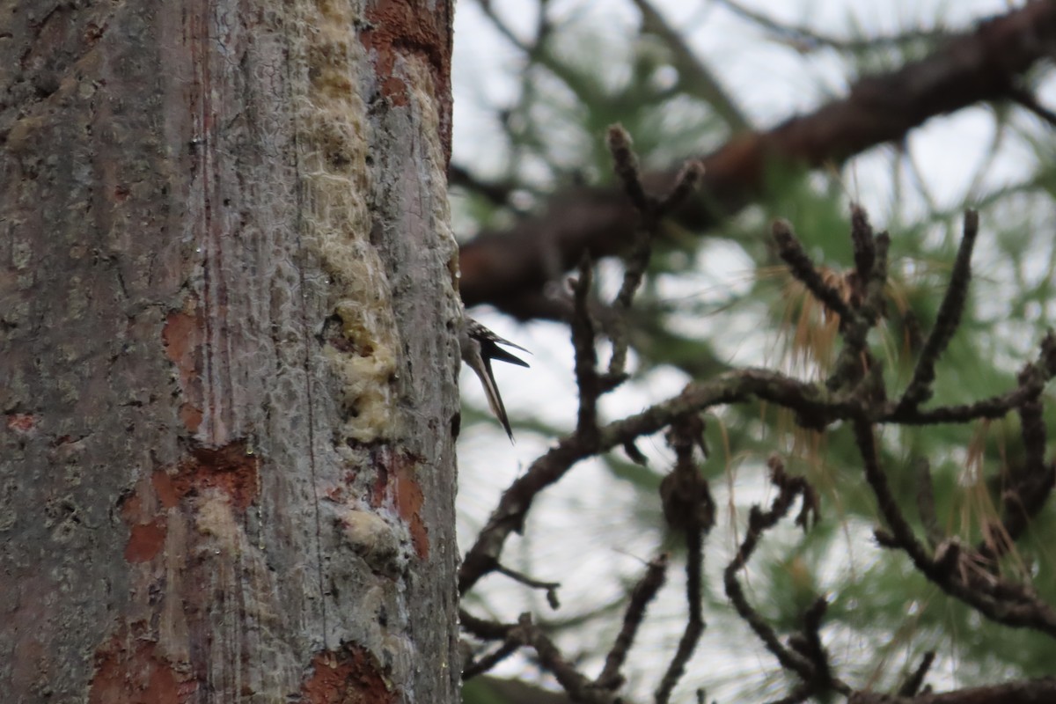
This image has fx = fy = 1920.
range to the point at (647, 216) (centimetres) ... 98.3
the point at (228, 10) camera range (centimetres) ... 71.5
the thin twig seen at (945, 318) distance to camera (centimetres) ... 93.6
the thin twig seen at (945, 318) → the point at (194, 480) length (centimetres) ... 41.7
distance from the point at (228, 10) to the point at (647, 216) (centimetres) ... 32.3
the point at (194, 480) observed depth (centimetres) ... 67.7
